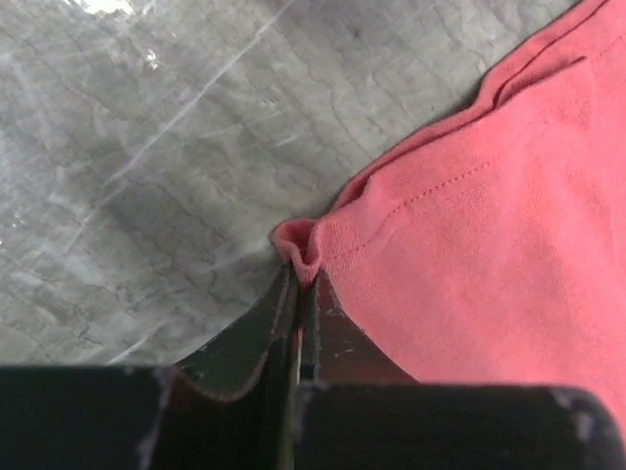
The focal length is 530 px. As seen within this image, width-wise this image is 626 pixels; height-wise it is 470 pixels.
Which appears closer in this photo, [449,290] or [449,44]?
[449,44]

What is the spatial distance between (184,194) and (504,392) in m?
0.117

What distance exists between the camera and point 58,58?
119 mm

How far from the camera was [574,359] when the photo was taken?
0.688ft

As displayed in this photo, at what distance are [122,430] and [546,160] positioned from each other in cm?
17.5

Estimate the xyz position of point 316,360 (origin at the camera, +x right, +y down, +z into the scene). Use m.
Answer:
(0.001, 0.020, 0.084)

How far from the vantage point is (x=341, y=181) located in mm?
155

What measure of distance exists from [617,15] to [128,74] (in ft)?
0.533

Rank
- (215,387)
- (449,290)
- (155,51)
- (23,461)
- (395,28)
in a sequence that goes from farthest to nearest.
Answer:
(449,290), (395,28), (155,51), (215,387), (23,461)

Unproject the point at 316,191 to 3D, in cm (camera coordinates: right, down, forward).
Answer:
(0.1, -1.3, 15.3)

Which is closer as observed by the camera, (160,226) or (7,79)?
(7,79)

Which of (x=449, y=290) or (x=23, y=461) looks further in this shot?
(x=449, y=290)

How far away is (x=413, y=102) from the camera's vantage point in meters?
0.157

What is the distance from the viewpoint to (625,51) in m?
0.181

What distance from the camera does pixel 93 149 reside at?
0.417 feet

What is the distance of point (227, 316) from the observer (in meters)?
0.154

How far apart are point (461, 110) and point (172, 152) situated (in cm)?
9.0

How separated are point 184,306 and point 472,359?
10.6cm

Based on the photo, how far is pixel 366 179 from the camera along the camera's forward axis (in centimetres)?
15.6

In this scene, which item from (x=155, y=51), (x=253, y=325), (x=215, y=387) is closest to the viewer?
(x=215, y=387)

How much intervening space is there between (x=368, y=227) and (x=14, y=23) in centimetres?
10.3

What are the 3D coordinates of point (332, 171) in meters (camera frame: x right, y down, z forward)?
(0.006, -0.019, 0.153)

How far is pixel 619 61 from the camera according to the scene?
18.0cm
